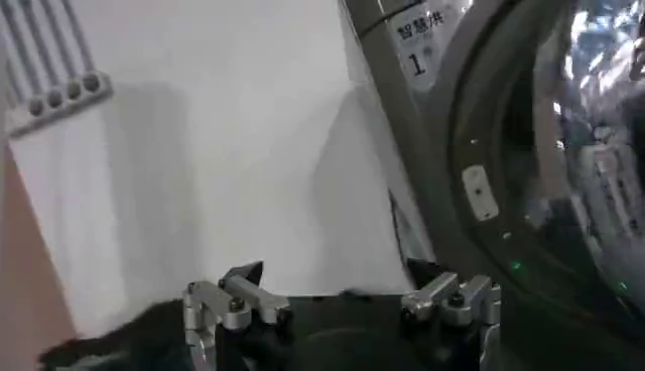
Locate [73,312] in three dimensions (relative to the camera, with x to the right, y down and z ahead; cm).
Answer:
(-113.4, 55.3, 149.4)

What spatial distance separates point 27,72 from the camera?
1493mm

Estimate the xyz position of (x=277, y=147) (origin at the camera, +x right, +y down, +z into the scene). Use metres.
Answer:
(-0.180, -0.166, 1.312)

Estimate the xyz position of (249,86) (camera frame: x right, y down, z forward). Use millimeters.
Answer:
(-295, -413, 1323)

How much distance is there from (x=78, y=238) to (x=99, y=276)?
0.20 m

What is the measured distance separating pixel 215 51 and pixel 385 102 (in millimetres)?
1056

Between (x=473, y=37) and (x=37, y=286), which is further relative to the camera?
(x=37, y=286)

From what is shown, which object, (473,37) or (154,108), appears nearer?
(473,37)

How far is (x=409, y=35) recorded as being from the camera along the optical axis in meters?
0.50

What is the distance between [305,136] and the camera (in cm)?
129.3

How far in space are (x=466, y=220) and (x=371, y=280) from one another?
0.81m

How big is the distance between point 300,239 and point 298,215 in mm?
95

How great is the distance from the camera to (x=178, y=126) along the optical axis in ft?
4.53

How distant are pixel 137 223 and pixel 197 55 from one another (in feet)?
2.46

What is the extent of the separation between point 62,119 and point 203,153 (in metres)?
0.70

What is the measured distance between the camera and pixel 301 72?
50.67 inches

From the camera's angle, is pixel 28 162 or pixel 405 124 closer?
pixel 405 124

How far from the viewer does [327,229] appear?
1.29 metres

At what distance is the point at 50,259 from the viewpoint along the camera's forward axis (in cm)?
150.5

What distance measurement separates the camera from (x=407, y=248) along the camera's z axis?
4.037 feet

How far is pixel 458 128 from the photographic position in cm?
50.4
